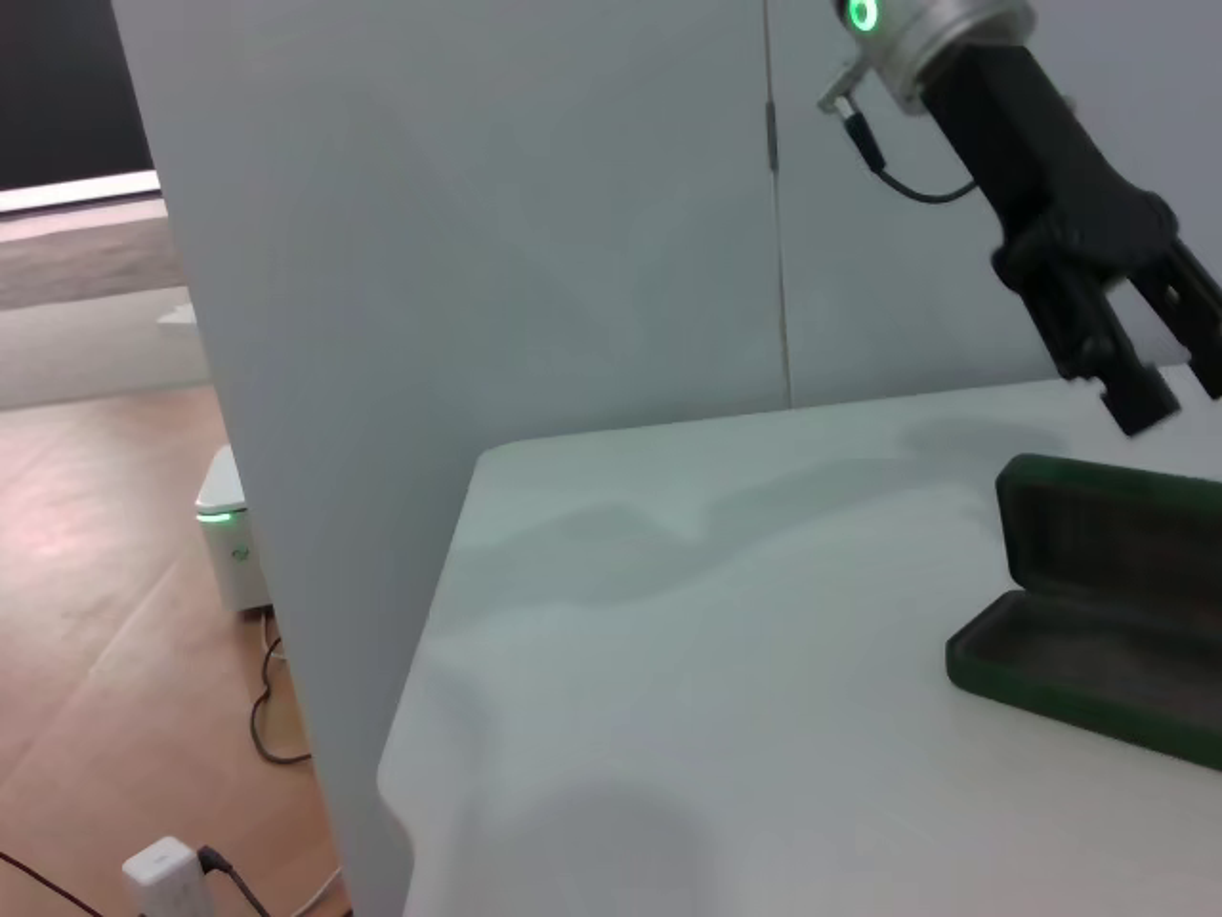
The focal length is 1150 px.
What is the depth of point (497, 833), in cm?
42.6
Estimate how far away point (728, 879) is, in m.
0.394
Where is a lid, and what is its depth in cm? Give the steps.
Pixel: (1100, 530)
Edges: (1104, 596), (1115, 468)
Span in pixels = sqrt((1115 - 1104)^2 + (596 - 468)^2) = 128 px
Real span ≈ 5.6 cm
Distance from the camera = focal length * real span / span in pixels = 1150 * 5.6 / 128 = 50.3 cm
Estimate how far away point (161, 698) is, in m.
1.984
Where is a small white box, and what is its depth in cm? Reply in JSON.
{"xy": [222, 514], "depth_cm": 215.6}
